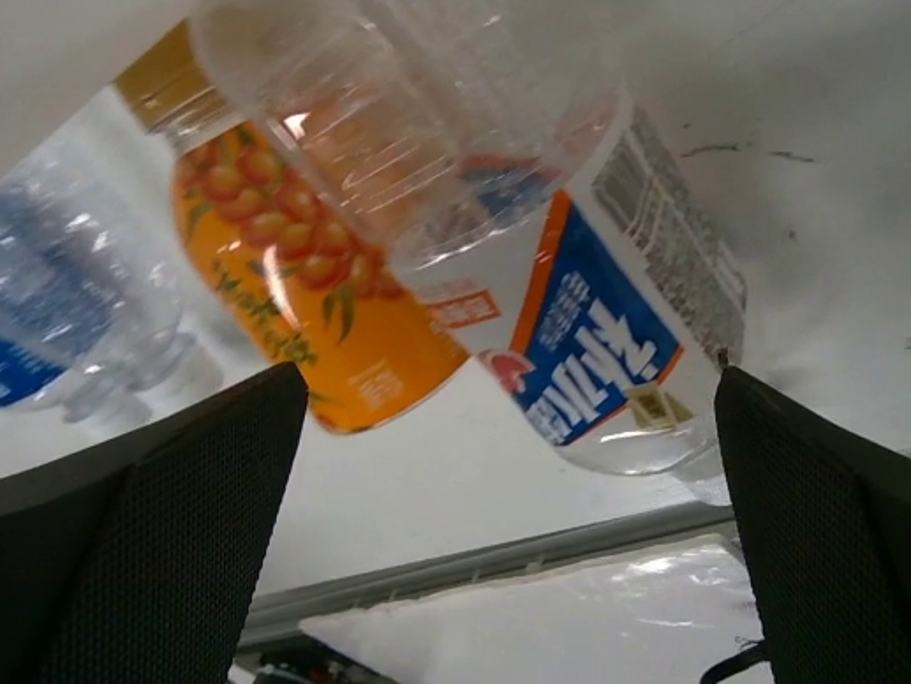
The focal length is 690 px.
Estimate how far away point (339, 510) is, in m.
0.409
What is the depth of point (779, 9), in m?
0.161
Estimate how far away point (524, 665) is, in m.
0.495
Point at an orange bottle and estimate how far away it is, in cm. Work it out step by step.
Pixel: (312, 291)
Endpoints: (127, 69), (408, 406)
Apparent size = √((408 − 127)² + (406 − 69)²) = 439 px
Real size ≈ 11.4 cm
Depth = focal length × real size ÷ apparent size = 690 × 11.4 ÷ 439 = 17.9 cm
